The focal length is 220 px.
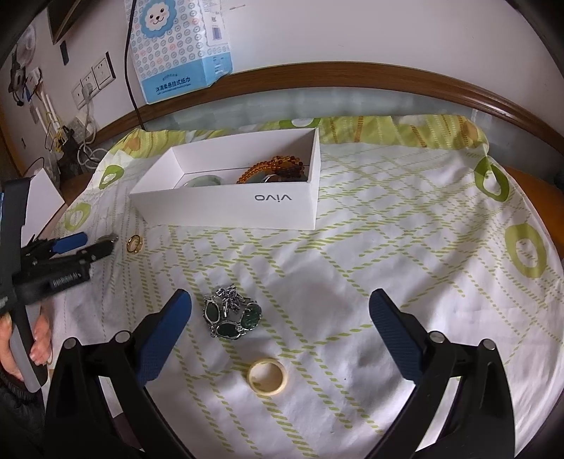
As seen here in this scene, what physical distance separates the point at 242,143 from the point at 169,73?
201 millimetres

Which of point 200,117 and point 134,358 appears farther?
point 200,117

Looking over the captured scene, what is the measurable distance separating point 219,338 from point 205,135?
339 mm

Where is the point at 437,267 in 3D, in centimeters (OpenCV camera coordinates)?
(11.2, 2.5, 12.4)

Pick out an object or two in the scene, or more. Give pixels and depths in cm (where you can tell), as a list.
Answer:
- green-stone bracelet (231, 316)
- white box (240, 201): 16.1 cm

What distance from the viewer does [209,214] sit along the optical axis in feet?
0.589

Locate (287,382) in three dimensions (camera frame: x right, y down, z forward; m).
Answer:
(0.004, 0.083, 0.099)

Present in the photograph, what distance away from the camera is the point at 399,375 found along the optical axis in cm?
8.6

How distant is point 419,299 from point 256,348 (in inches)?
4.17

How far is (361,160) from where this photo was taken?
0.227 metres

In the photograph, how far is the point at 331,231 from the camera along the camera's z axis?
0.545ft

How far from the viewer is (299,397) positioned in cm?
9.2

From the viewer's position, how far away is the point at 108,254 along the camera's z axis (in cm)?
19.1

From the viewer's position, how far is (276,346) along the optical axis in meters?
0.113

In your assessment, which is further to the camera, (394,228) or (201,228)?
(201,228)

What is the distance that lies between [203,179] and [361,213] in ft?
0.568

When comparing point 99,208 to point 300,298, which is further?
point 99,208

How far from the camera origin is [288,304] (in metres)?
0.131
